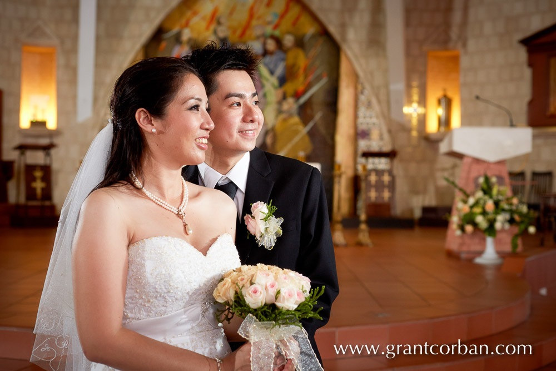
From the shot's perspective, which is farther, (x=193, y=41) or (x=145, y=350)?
(x=193, y=41)

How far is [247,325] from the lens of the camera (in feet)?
5.11

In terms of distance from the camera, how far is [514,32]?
1140 centimetres

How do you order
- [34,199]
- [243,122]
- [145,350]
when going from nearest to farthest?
[145,350] < [243,122] < [34,199]

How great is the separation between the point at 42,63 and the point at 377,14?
817 centimetres

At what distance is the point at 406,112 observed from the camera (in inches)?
469

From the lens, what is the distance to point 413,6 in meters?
12.1

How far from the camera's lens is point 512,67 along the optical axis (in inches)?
448

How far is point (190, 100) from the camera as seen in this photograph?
1.71 meters

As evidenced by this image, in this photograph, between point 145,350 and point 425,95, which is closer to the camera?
point 145,350

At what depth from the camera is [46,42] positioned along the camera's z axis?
38.3ft

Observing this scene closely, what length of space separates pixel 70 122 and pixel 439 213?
8.70 meters

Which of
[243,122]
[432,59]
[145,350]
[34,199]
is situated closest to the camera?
[145,350]

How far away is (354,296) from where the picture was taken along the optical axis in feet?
14.2

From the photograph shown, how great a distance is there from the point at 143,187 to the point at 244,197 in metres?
0.50

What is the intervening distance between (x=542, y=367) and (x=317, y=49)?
9721mm

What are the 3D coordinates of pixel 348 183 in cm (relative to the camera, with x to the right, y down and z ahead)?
(168, -5, 1205)

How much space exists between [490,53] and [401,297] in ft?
30.2

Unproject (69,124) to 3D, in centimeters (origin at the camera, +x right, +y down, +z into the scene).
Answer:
(-486, -143, 1176)

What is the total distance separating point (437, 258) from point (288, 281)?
5.35 metres

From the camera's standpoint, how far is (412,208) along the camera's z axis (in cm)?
1198

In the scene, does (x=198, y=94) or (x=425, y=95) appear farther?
(x=425, y=95)

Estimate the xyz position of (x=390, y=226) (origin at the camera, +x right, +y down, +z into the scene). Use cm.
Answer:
(238, 87, 1070)
